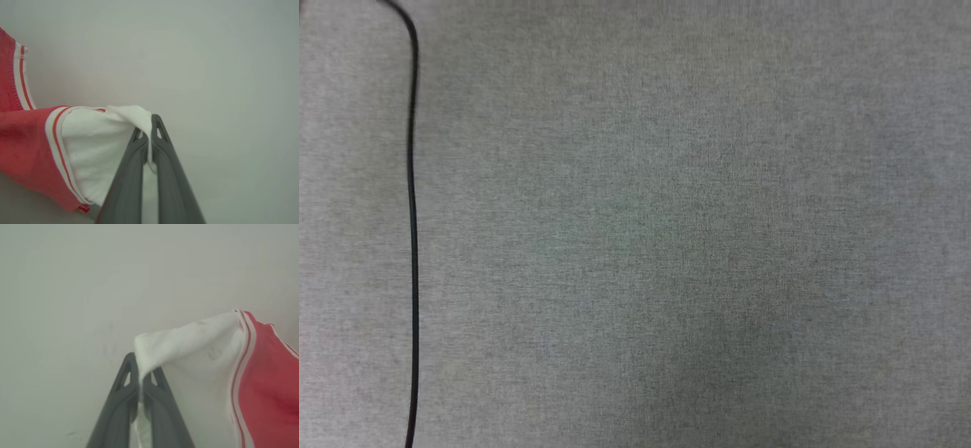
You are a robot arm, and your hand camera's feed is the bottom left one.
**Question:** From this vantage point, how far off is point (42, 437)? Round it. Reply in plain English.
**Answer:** In this image, the depth of point (42, 437) is roughly 12in.

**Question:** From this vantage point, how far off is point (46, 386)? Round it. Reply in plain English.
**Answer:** In this image, the depth of point (46, 386) is roughly 11in.

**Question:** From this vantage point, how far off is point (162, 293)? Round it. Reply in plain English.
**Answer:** In this image, the depth of point (162, 293) is roughly 11in.

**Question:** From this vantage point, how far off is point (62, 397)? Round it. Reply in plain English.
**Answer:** In this image, the depth of point (62, 397) is roughly 11in.

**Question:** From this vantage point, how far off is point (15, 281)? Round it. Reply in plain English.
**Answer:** In this image, the depth of point (15, 281) is roughly 10in.

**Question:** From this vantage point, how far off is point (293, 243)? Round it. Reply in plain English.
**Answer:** In this image, the depth of point (293, 243) is roughly 12in.

